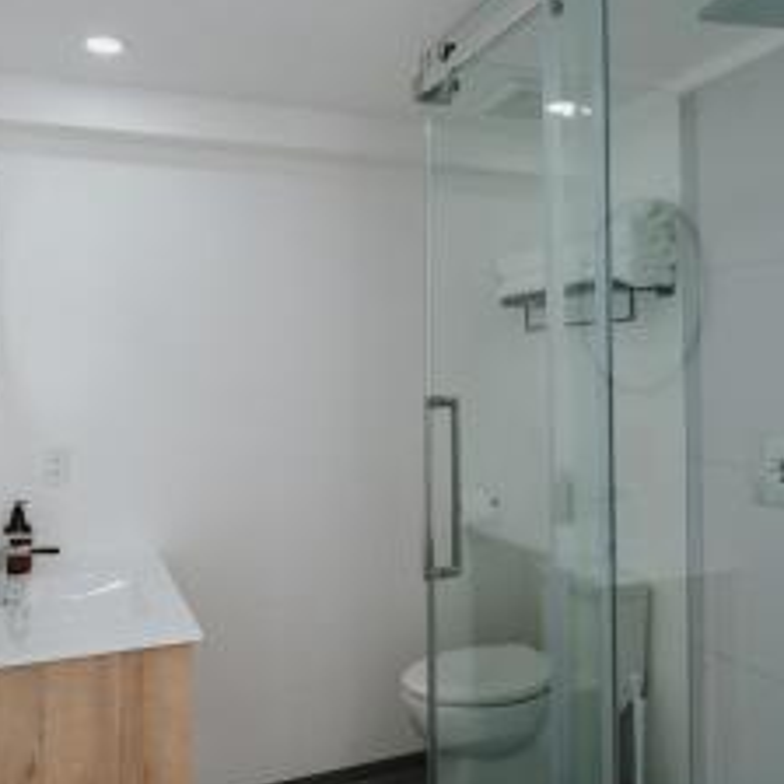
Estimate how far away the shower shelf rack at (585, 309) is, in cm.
146.6
